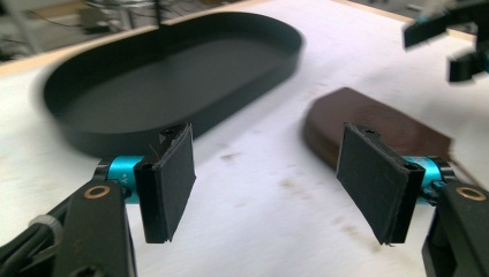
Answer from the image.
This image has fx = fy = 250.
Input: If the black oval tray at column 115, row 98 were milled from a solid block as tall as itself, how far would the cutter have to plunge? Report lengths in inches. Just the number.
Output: 1.1
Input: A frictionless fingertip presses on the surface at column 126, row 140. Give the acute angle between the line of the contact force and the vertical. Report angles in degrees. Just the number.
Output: 90
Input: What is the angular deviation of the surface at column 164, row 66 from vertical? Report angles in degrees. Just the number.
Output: 89
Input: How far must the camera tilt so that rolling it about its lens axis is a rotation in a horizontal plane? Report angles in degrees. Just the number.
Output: 46
